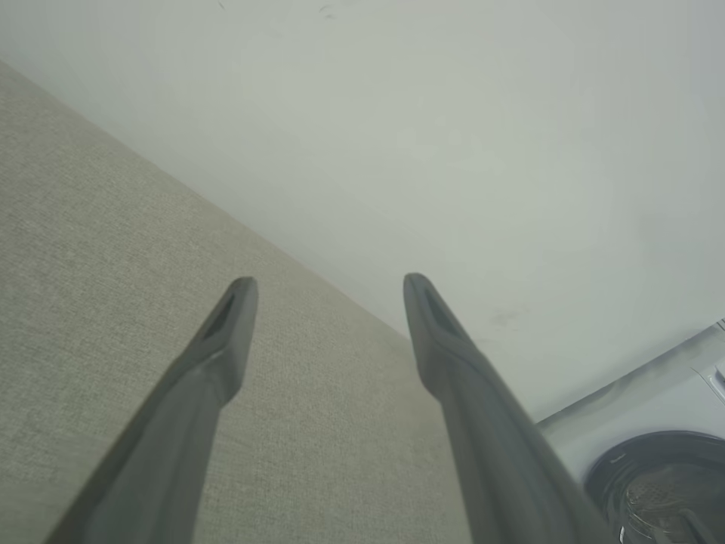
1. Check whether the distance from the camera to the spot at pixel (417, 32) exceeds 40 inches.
No
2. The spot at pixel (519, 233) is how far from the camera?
77.5 centimeters
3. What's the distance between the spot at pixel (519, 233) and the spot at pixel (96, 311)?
75.0 centimeters
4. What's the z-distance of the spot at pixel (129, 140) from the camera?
53.6 centimeters
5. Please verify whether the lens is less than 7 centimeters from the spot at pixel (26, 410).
No
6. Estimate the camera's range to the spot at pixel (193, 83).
51.1 centimeters
